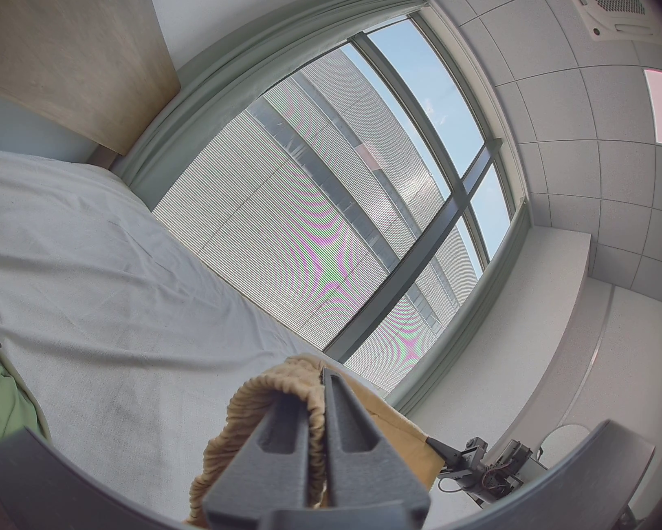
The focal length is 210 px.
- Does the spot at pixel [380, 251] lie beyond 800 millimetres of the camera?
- Yep.
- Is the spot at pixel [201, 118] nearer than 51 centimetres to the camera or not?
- Nope.
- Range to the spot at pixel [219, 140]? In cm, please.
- Approximately 84.5 centimetres.
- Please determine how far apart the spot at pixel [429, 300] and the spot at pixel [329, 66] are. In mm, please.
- roughly 1812 millimetres
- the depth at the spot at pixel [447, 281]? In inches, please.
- Roughly 66.4 inches from the viewpoint.
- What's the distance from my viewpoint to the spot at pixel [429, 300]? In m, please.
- The camera is 1.624 metres from the spot at pixel [429, 300].
